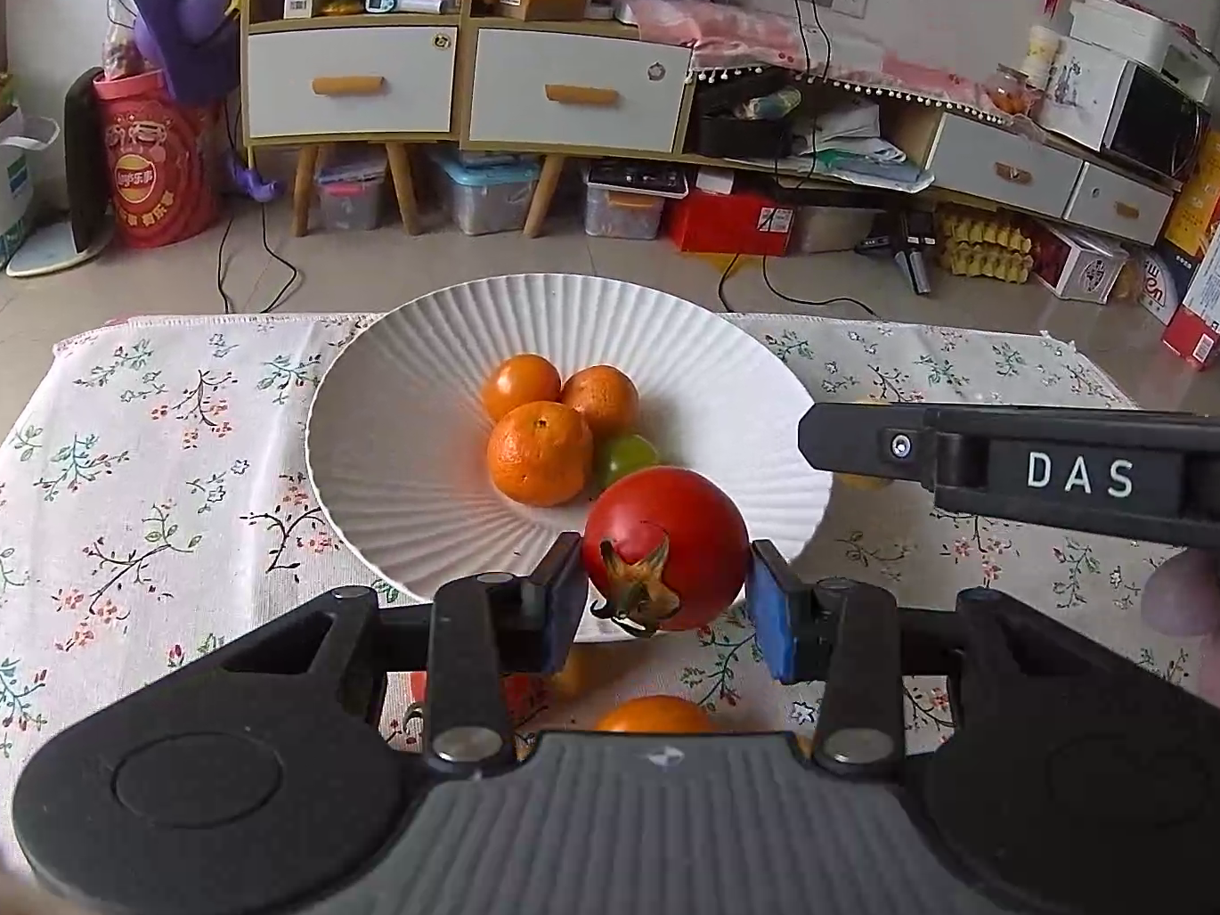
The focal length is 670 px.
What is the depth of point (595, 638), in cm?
18.1
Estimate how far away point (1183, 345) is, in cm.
147.4
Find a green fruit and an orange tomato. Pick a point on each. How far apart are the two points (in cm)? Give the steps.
Green fruit: at (613, 454), depth ≈ 26.7 cm
Orange tomato: at (518, 381), depth ≈ 27.5 cm
Difference across the image ≈ 5.0 cm
Depth difference = 27.5 − 26.7 = 0.8 cm
Distance = √(difference across the image² + depth difference²) = √(5.0² + 0.8²) = 5.1 cm
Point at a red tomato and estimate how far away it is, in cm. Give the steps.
Pixel: (667, 543)
Edges: (654, 468), (677, 630)
Size in pixels = √((677 − 654)² + (630 − 468)²) = 164 px
True size ≈ 3.5 cm
Depth = focal length × true size / size in pixels = 670 × 3.5 / 164 = 14.3 cm
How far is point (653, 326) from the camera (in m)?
0.33
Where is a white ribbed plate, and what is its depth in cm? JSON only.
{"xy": [400, 426], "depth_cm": 26.0}
